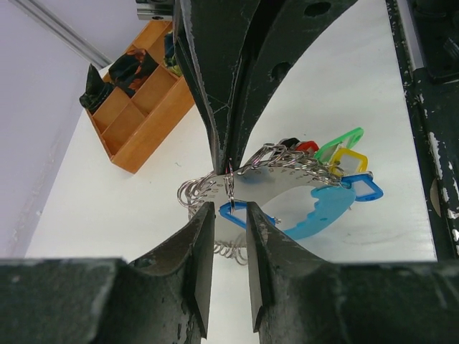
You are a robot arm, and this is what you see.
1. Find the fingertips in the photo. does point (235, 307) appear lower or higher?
lower
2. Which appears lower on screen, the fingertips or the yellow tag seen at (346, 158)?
the fingertips
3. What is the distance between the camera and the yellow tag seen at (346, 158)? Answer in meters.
0.194 m
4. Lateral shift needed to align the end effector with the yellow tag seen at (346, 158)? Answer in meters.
right: 0.081 m
